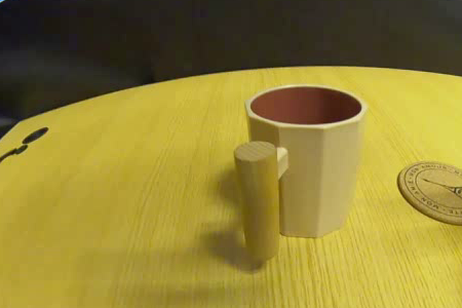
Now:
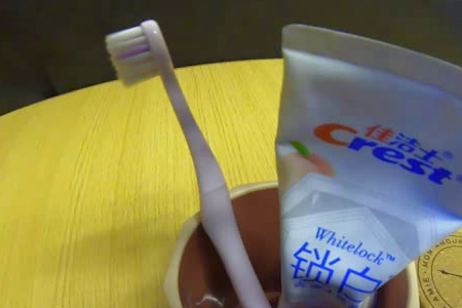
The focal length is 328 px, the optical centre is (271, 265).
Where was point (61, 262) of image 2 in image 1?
[155, 166]
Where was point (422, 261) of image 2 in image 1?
[408, 171]
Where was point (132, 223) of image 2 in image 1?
[210, 148]
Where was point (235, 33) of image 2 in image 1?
[291, 44]
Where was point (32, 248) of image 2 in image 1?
[135, 160]
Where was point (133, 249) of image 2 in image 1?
[208, 159]
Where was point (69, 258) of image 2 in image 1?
[162, 164]
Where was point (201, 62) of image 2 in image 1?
[267, 66]
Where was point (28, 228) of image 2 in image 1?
[133, 151]
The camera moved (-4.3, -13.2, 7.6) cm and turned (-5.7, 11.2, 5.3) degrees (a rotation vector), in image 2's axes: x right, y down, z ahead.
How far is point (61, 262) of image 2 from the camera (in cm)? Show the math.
Same point in image 1: (155, 166)
Lens distortion: too large to triangulate
Estimated depth ≈ 20.1 cm
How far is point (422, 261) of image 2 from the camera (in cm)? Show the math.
Same point in image 1: (408, 171)
Lens distortion: too large to triangulate
Estimated depth ≈ 21.4 cm
